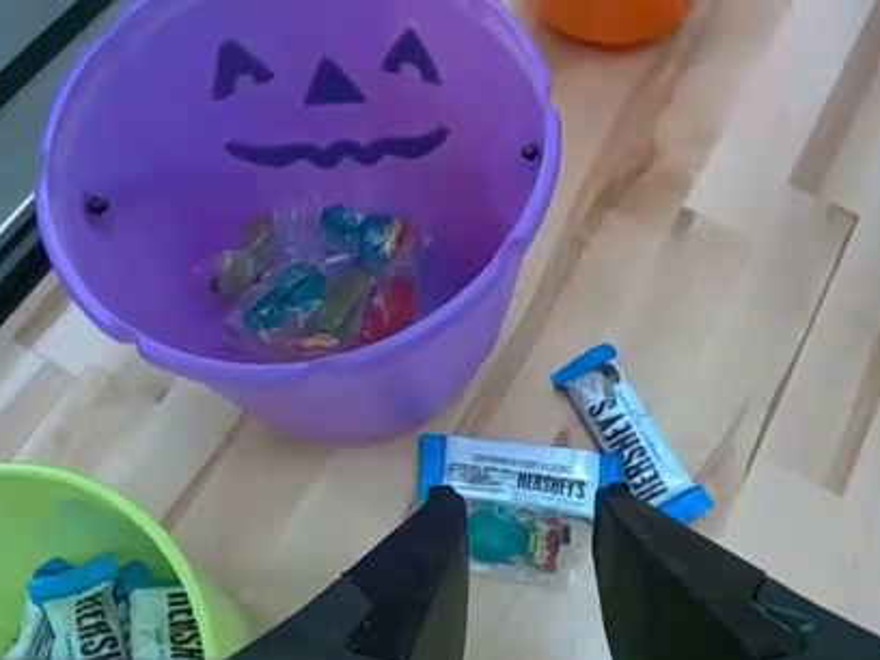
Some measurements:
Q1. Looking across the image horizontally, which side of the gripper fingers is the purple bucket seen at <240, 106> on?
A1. Left

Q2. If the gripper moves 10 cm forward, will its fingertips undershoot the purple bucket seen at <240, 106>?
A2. Yes

